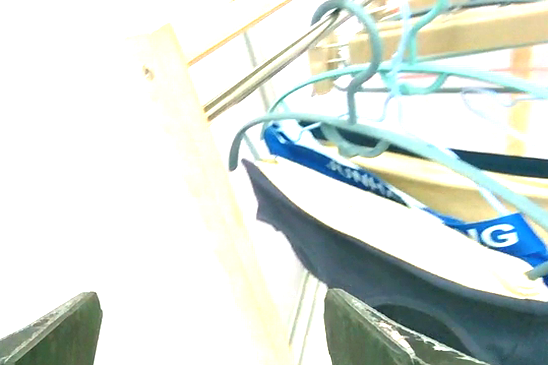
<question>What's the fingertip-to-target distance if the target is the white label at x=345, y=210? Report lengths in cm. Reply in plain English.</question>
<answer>I'd put it at 24.9 centimeters.</answer>
